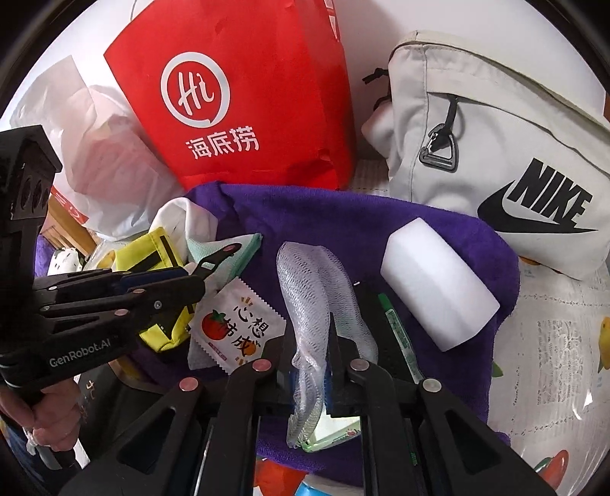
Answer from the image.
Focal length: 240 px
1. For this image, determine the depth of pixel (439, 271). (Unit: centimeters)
11.9 cm
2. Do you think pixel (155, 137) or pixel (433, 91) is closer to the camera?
pixel (433, 91)
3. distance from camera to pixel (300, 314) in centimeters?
8.9 cm
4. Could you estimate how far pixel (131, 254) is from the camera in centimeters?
17.1 cm
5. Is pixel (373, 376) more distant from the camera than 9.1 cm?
no
